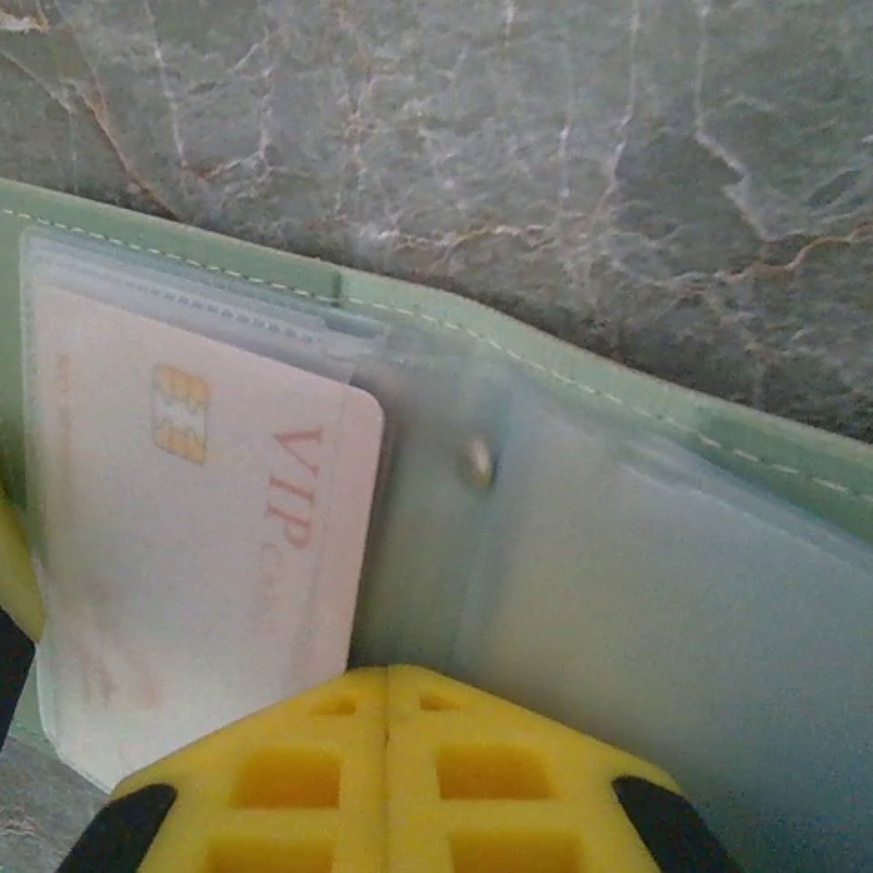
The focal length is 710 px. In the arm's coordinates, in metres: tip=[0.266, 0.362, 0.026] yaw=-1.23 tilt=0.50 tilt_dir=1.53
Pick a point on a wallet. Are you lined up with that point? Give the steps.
Wallet: pixel (702, 581)
Spot straight below the gripper: (388, 698)
Offset right in the picture ≈ 0.035 m
Offset up in the picture ≈ 0.024 m
Picture right, in the arm's axes = (cos(yaw), sin(yaw)) = (cos(-1.23), sin(-1.23)) = (0.334, -0.942)
Picture up, in the arm's axes = (-sin(yaw), cos(yaw)) = (0.942, 0.334)
Move = offset right × picture right + offset up × picture up = 0.035 × (0.334, -0.942) + 0.024 × (0.942, 0.334) = (0.034, -0.025) m
Target = tip + move = (0.266, 0.362) + (0.034, -0.025) = (0.300, 0.337) m
Length of the move = √(0.034² + (-0.025)²) = 0.042 m
Lined up (within 0.02 m)? 0.042 ≥ 0.02, so no
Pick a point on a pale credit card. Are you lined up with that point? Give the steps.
Pale credit card: pixel (202, 468)
Spot straight below the gripper: (388, 698)
Offset right in the picture ≈ -0.027 m
Offset up in the picture ≈ 0.029 m
Picture right, in the arm's axes = (cos(yaw), sin(yaw)) = (cos(-1.23), sin(-1.23)) = (0.334, -0.942)
Picture up, in the arm's axes = (-sin(yaw), cos(yaw)) = (0.942, 0.334)
Move = offset right × picture right + offset up × picture up = -0.027 × (0.334, -0.942) + 0.029 × (0.942, 0.334) = (0.018, 0.035) m
Target = tip + move = (0.266, 0.362) + (0.018, 0.035) = (0.284, 0.397) m
Length of the move = √(0.018² + 0.035²) = 0.039 m
Lined up (within 0.02 m)? 0.039 ≥ 0.02, so no
